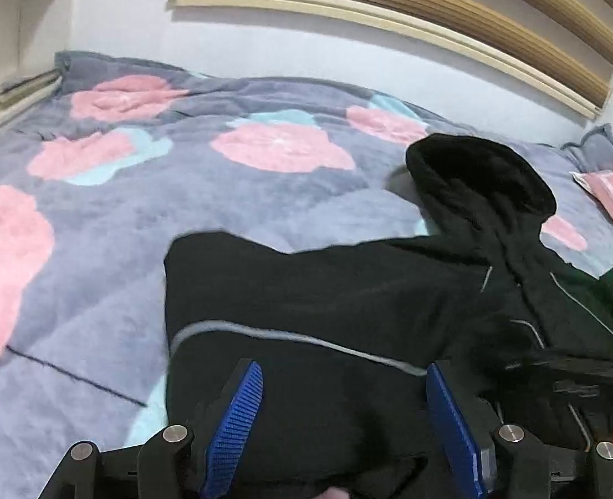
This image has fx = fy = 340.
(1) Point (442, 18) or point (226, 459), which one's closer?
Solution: point (226, 459)
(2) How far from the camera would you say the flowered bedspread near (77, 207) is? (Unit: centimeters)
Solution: 33.1
